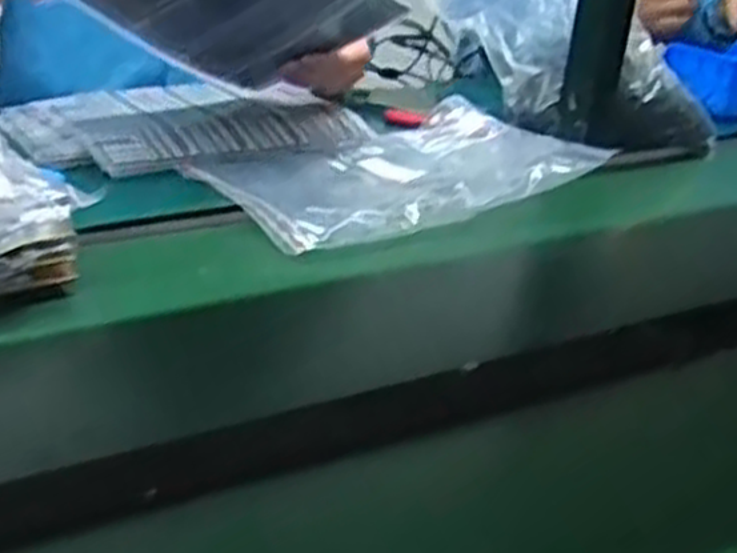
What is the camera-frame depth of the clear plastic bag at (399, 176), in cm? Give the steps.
Edges: (185, 173), (612, 154)
Real span across the line of sight ≈ 39.7 cm
Span in the image = sqrt((612 - 185)^2 + (173 - 154)^2) = 427 px
Focal length ≈ 1010 px
Depth = focal length * real span / span in the image = 1010 * 39.7 / 427 = 93.9 cm
